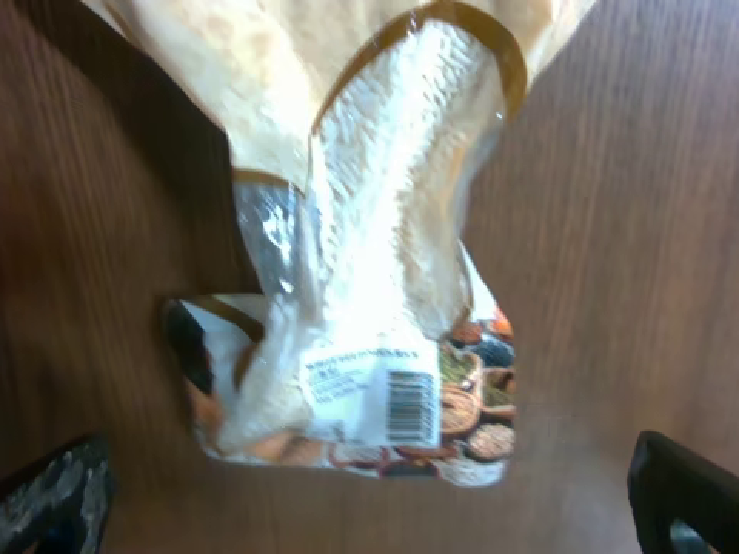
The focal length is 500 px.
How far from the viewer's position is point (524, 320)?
0.18 meters

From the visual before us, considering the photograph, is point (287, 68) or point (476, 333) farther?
point (476, 333)

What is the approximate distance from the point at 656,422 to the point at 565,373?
0.05 meters

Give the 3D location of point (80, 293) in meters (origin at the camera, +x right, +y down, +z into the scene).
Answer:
(-0.099, 0.006, 0.171)

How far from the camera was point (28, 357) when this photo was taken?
180mm

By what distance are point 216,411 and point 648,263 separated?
0.493ft

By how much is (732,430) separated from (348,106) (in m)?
0.20

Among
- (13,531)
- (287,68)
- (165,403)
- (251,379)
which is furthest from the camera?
(165,403)

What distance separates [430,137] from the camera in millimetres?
133

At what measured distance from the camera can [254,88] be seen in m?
0.11

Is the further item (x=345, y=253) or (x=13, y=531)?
(x=345, y=253)

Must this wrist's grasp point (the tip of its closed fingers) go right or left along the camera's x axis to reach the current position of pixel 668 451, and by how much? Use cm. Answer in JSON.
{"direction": "right", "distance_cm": 4.9}

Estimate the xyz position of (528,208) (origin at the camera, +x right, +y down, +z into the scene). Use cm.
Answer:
(5.2, -2.2, 16.2)

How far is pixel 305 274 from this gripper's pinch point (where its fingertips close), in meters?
0.05

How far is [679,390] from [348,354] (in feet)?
0.45

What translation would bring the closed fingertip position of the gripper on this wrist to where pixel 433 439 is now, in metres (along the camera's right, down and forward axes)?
(0.020, 0.019, 0.069)

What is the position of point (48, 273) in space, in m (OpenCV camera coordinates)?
(-0.108, -0.001, 0.168)

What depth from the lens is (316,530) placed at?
215mm

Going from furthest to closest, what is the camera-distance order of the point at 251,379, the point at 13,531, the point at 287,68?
the point at 251,379
the point at 287,68
the point at 13,531

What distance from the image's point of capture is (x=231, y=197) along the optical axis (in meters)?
0.16

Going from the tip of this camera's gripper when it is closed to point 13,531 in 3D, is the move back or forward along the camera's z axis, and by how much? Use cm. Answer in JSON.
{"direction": "back", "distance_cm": 2.5}

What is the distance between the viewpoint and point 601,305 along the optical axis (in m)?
0.18

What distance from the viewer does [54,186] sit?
0.514ft

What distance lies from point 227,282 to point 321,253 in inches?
2.27

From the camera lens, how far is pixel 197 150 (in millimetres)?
153

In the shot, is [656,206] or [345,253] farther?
[656,206]

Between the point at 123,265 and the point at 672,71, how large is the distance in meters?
0.18
